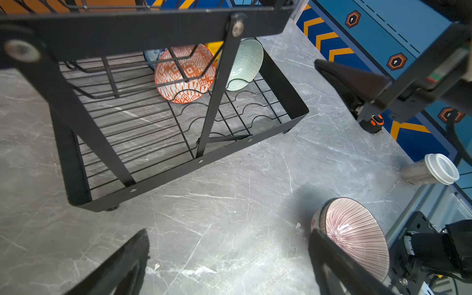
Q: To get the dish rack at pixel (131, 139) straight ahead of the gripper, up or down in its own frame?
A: Down.
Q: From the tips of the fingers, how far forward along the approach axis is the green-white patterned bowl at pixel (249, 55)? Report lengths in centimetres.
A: 36.5cm.
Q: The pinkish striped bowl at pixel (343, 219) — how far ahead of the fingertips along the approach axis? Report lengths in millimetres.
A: 152mm.
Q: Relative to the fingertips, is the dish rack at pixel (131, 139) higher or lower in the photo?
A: Higher.
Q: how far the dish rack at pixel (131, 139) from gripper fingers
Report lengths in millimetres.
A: 274mm.
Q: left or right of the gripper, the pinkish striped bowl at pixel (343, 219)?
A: Right.
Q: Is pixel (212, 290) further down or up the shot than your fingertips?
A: Down.
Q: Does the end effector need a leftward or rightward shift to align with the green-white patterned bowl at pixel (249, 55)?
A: Right.
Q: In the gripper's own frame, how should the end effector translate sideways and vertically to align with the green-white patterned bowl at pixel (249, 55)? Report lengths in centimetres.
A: 5.1cm to the right, then 8.8cm up.
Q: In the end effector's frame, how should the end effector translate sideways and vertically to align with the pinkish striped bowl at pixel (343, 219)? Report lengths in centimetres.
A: 21.4cm to the right, then 16.7cm down.
